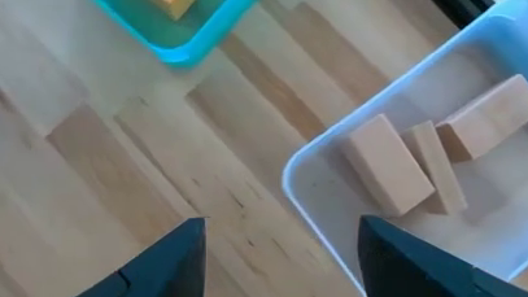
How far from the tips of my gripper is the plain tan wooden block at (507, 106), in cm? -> around 23.4 cm
